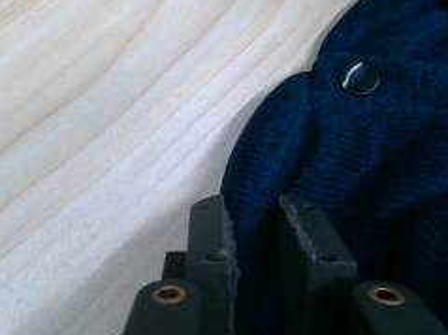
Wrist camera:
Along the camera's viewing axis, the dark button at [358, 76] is 112 mm out.
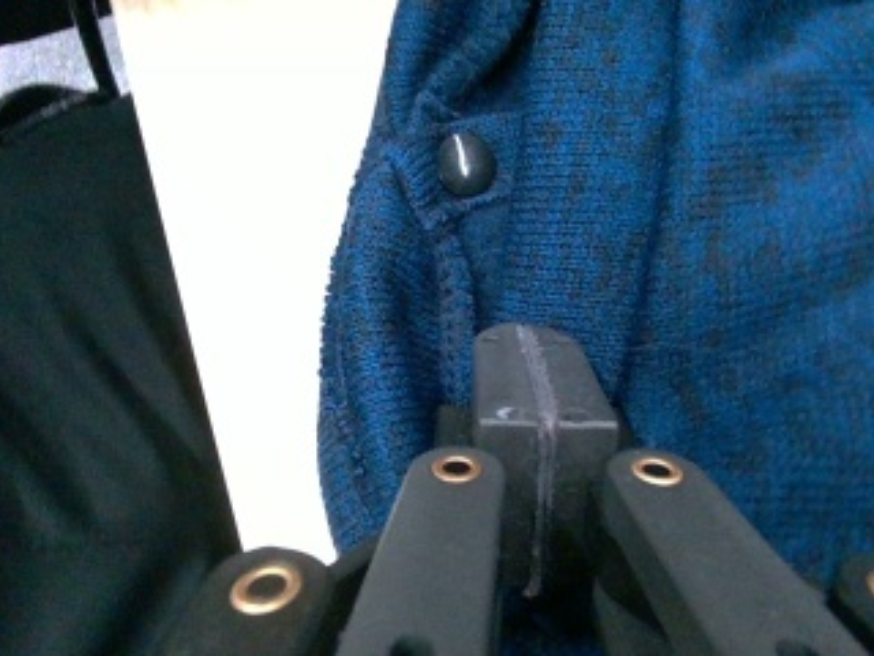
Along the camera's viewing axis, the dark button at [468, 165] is 129 mm out.
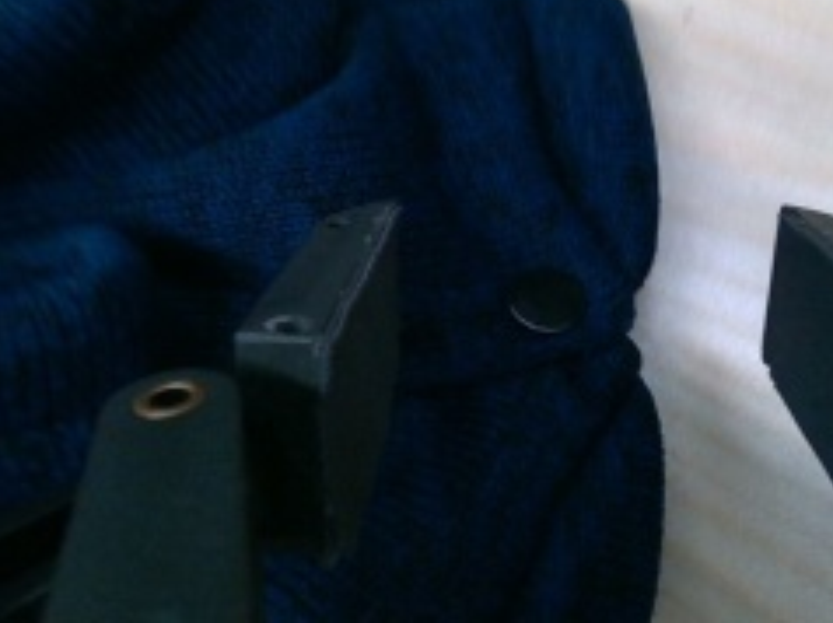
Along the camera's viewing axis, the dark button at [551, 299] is 127 mm out.
